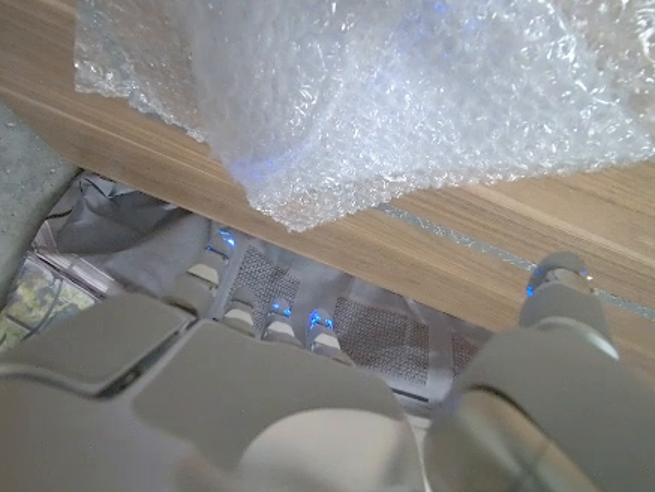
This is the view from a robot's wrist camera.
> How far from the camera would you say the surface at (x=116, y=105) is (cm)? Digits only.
34.2
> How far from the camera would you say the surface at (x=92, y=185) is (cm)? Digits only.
55.5
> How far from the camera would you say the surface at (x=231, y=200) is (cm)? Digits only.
46.3
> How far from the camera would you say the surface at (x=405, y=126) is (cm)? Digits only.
20.8
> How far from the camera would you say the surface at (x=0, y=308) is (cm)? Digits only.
49.4
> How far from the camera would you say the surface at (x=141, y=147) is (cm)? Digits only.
40.9
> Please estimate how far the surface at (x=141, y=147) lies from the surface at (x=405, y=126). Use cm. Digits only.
34.2
